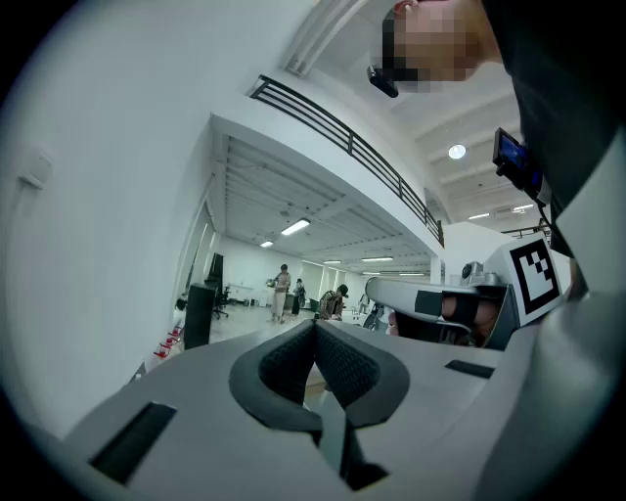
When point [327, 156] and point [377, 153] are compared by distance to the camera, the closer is point [327, 156].
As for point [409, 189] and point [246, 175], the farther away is point [409, 189].
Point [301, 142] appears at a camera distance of 1.3 meters.
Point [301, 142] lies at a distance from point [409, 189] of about 3.0 meters.
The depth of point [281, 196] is 2.6 meters.
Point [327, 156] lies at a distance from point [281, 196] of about 1.4 meters.
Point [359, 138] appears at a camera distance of 2.1 meters.
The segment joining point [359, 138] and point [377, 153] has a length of 0.5 meters.
